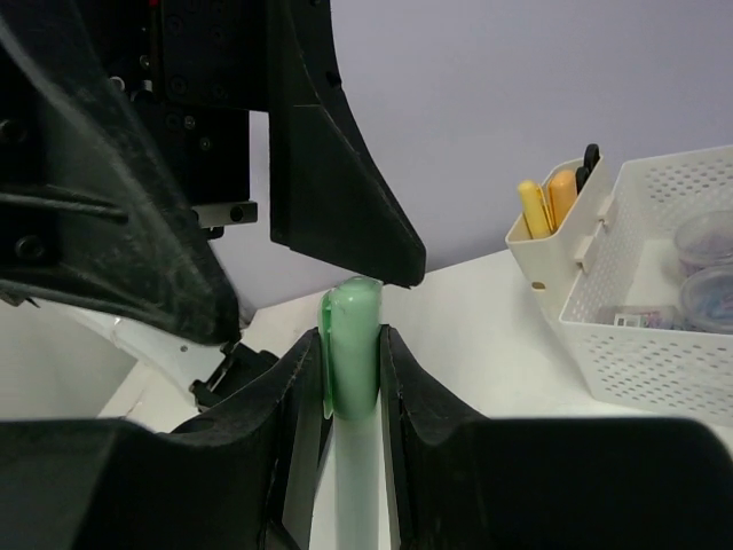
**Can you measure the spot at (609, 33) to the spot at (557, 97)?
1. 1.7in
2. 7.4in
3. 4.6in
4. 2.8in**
4

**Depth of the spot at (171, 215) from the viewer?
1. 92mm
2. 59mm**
1

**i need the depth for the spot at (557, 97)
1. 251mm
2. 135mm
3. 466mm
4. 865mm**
3

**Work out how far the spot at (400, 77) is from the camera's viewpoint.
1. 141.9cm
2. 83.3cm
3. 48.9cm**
3

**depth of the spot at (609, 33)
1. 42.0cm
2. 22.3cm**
1

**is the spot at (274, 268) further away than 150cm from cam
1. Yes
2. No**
2

